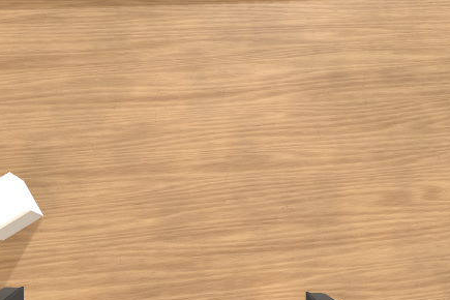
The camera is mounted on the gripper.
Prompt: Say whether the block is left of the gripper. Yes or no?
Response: yes

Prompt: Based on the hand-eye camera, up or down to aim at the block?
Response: up

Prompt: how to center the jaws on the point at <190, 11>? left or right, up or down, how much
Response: right 1 cm, then up 16 cm

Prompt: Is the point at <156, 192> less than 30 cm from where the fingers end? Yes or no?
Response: yes

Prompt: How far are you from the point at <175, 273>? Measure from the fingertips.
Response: approximately 11 cm

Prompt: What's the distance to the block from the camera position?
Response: approximately 23 cm

